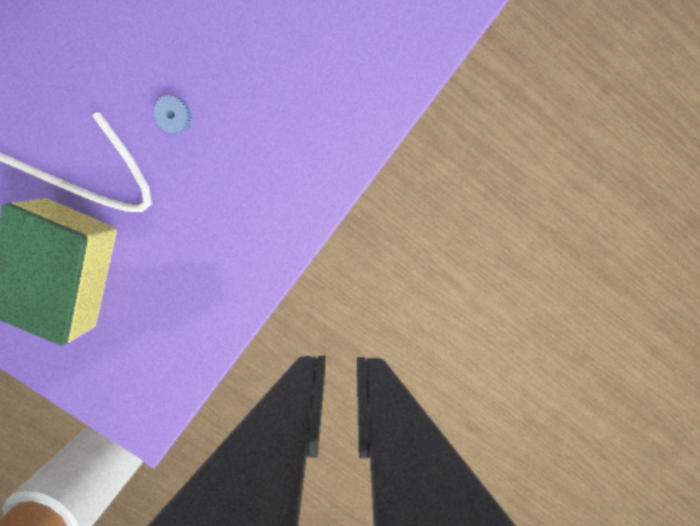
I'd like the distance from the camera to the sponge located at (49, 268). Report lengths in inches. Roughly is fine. 11 in
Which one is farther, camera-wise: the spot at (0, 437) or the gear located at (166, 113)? the spot at (0, 437)
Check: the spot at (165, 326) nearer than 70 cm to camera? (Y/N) Y
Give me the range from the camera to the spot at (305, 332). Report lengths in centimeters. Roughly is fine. 131 cm
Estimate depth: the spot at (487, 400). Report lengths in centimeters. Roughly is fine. 132 cm
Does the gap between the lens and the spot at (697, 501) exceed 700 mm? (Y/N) Y
